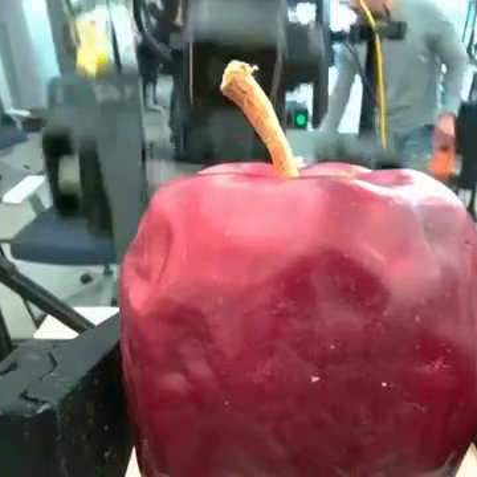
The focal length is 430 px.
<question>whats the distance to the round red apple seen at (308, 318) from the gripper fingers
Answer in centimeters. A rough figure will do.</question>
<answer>4</answer>
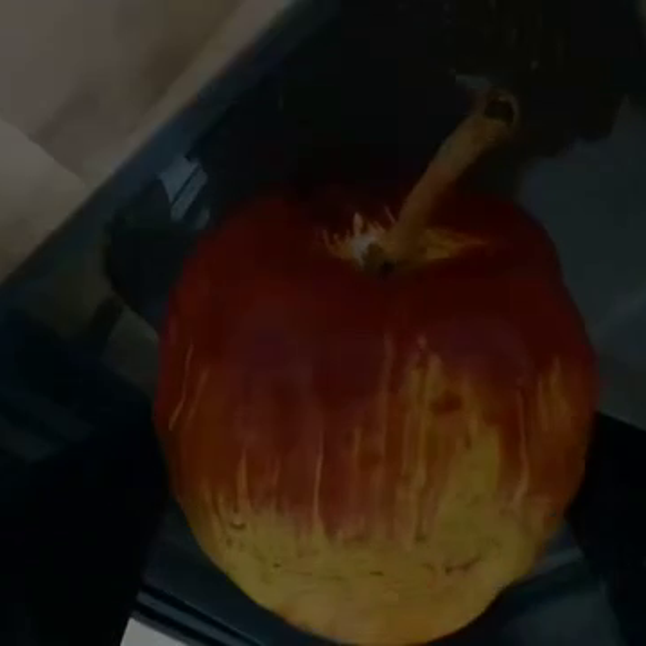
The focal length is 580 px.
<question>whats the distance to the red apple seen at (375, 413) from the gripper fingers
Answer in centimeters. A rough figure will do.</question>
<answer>4</answer>
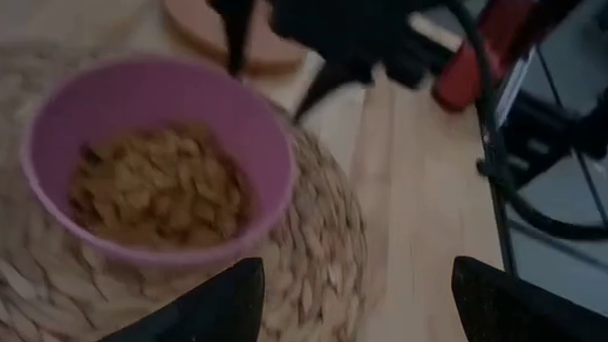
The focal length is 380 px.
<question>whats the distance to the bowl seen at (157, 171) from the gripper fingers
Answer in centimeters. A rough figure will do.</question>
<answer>19</answer>
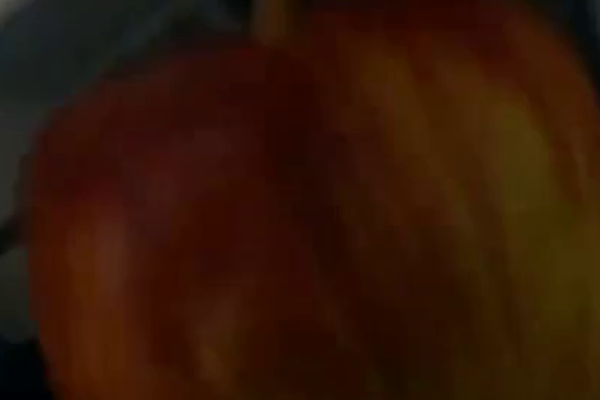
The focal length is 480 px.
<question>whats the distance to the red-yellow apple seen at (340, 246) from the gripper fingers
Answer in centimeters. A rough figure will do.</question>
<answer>6</answer>
